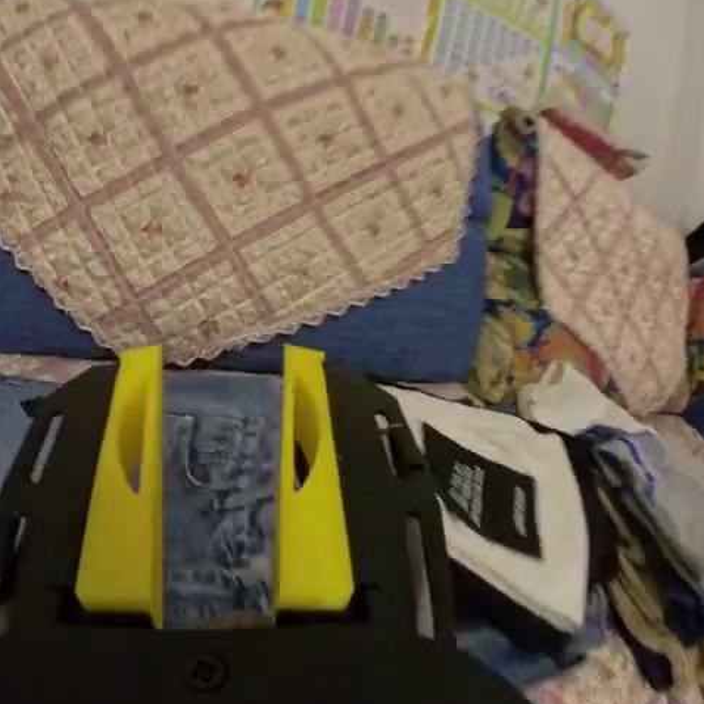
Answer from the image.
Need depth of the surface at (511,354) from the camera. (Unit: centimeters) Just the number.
118.2
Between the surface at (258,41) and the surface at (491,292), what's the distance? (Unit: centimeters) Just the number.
90.0
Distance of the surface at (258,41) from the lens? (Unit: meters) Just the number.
0.724
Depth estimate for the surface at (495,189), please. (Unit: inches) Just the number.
47.6
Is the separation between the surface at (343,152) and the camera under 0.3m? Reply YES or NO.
NO.
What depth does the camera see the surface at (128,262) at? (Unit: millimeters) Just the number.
671
